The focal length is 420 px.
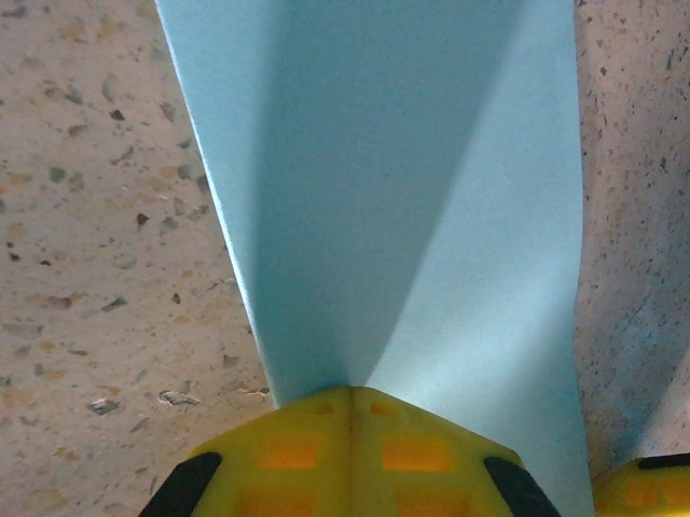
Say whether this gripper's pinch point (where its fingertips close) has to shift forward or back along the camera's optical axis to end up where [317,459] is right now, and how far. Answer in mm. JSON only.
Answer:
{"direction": "back", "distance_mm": 29}

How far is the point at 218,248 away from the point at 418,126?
0.047 meters

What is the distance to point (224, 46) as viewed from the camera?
0.065 meters

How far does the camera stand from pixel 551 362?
0.133 m

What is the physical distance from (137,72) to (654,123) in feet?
0.487

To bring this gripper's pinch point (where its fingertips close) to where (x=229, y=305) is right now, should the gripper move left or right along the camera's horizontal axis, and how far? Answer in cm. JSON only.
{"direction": "left", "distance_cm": 2.2}

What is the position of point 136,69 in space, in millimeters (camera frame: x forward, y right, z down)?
(61, -30, -28)

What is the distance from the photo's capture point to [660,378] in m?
0.179

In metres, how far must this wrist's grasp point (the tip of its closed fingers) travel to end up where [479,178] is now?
0.061

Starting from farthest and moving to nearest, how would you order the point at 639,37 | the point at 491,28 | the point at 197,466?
the point at 639,37
the point at 491,28
the point at 197,466

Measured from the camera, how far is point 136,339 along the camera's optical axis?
6.9 centimetres

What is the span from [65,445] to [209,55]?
6.6 cm

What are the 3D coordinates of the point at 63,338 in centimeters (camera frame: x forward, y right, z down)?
(6.4, -4.3, 1.2)

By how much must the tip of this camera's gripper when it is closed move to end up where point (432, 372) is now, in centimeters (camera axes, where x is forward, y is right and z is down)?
(1.2, 2.1, -0.6)

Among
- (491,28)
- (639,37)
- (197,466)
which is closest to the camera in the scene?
(197,466)

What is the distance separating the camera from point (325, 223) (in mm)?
81

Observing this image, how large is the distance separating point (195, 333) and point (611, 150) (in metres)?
0.126

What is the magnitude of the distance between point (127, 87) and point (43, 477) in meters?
0.063

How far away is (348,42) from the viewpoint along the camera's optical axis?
75 millimetres

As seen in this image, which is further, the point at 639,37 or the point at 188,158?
the point at 639,37

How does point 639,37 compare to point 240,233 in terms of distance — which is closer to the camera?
point 240,233

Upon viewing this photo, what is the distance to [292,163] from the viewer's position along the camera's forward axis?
7.5 centimetres

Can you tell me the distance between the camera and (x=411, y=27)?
8.1cm

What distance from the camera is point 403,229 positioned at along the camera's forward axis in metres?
0.091

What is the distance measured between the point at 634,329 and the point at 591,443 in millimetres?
47

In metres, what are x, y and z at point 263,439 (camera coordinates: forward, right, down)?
(0.069, -0.013, 0.030)
